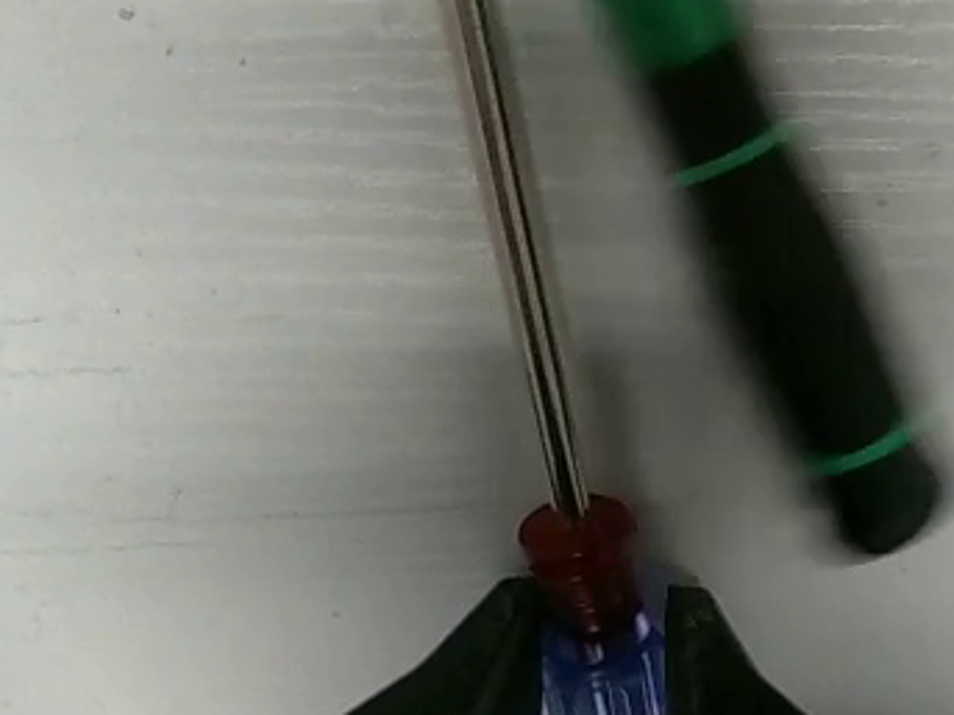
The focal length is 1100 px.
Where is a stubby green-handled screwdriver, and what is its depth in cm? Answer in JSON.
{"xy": [771, 251], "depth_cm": 11.8}
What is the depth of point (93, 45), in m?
0.11
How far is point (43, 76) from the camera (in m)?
0.11
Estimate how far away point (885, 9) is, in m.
0.11
